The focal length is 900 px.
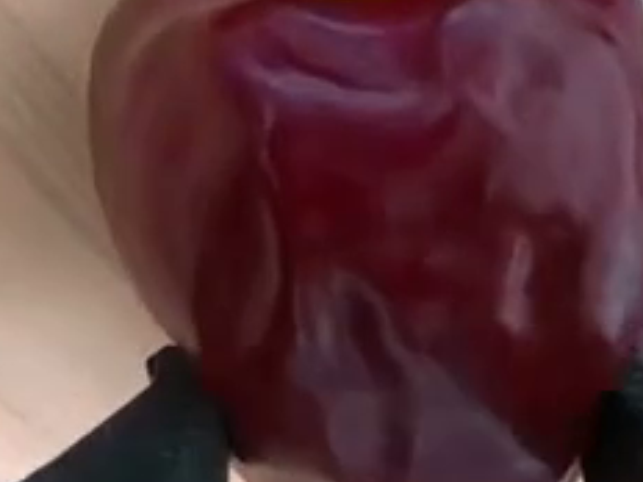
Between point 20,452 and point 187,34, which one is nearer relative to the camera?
point 187,34

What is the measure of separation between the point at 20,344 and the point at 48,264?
0.01 m

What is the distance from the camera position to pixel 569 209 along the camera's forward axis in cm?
8.6

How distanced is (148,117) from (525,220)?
0.129 feet

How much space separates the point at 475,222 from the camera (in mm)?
84

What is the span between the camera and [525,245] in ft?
0.28

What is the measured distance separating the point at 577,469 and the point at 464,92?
1.82 inches

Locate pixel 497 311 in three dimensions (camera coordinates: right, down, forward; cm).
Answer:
(1.7, 0.7, 8.7)

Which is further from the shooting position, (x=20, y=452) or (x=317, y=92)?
(x=20, y=452)

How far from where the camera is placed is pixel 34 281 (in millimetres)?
130

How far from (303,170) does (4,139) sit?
0.06 metres

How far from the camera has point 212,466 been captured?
0.09 m

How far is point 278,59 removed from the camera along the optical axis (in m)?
0.08

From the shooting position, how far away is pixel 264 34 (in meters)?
0.08

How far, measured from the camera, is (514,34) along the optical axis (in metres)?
0.08

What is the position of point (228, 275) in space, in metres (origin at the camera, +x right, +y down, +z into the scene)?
(-0.009, 0.003, 0.089)

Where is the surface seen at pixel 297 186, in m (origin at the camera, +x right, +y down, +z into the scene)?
(-0.002, -0.005, 0.083)

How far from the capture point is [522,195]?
0.08 meters

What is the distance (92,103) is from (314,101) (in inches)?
1.39
